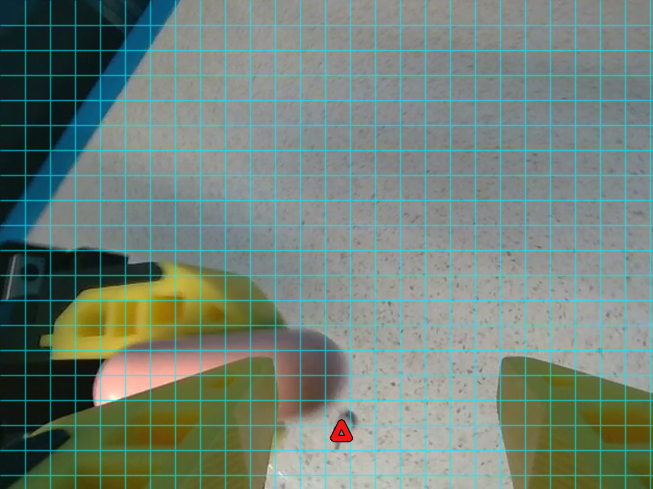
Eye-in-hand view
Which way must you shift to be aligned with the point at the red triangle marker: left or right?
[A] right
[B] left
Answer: B
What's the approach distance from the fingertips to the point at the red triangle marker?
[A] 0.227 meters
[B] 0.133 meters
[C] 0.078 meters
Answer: A
